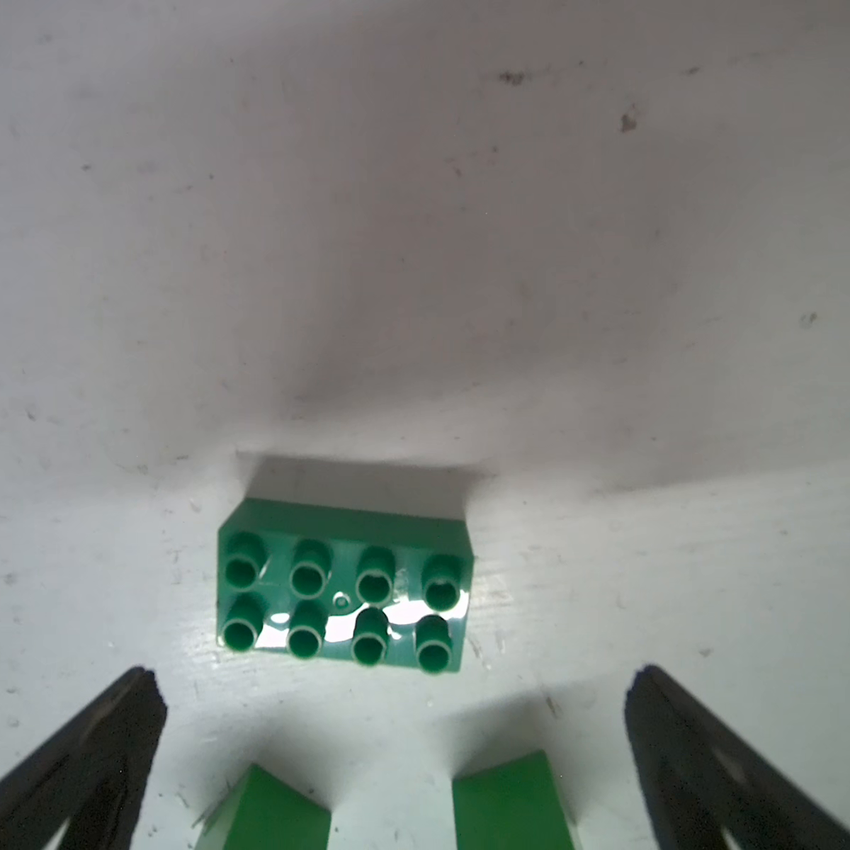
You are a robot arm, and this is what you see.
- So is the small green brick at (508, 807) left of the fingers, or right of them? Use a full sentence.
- To bring the tool in line with the small green brick at (508, 807), nudge it right.
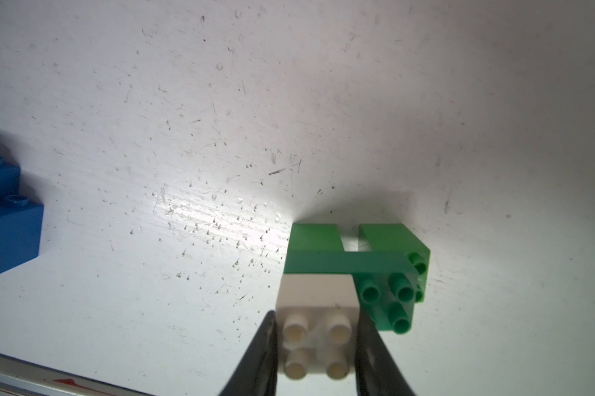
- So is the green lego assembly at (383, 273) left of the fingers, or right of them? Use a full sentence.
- To bring the tool in line with the green lego assembly at (383, 273), nudge it right.
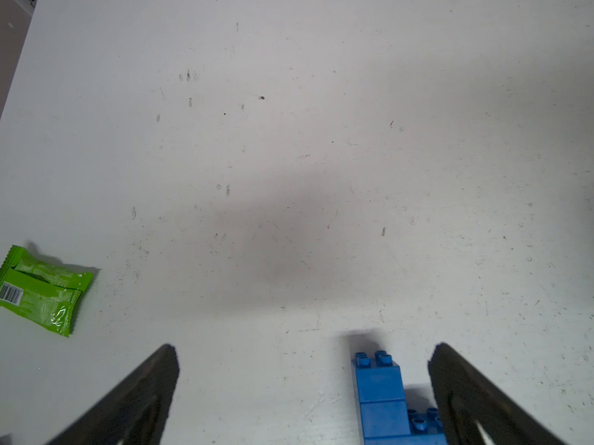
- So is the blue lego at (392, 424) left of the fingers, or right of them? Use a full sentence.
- To bring the tool in line with the blue lego at (392, 424), nudge it right.
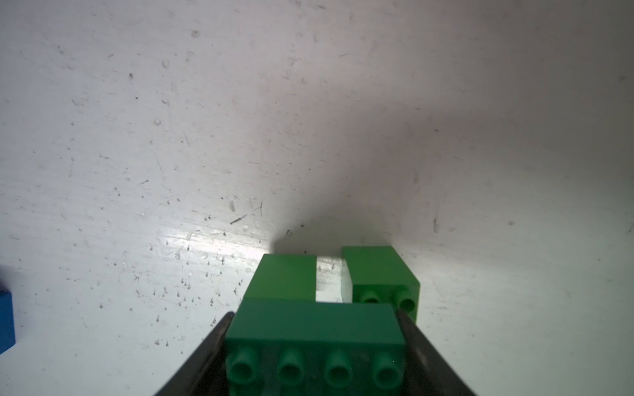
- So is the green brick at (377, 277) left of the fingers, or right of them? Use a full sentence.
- To bring the tool in line with the green brick at (377, 277), nudge it right.
